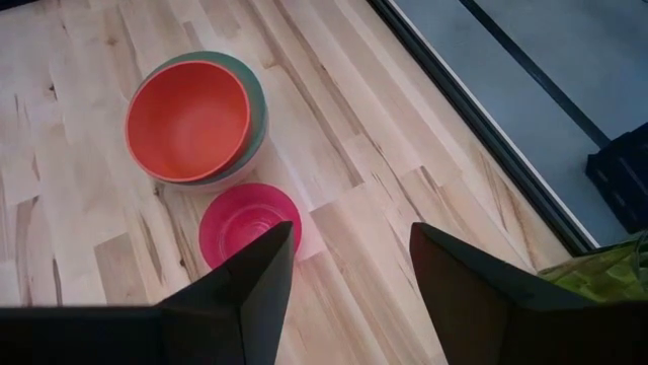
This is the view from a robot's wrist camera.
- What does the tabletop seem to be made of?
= Light-coloured wood
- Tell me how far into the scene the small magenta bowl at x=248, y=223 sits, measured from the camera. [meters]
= 0.423
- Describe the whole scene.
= A wooden surface holds a stack of bowls with an orange-red one on top, and a pink dish sits next to the stack. Two dark gripper fingers reach in from the bottom of the view. Past the table's dark edge there is a grey area with a dark object, and something yellow-green shows at the right.
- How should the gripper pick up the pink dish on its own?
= Close the fingers gently on its rim, keeping clear of the stacked bowls beside it.
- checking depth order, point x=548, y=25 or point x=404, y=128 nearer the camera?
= point x=404, y=128
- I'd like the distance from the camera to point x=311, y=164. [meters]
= 0.461
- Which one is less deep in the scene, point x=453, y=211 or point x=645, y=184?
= point x=453, y=211
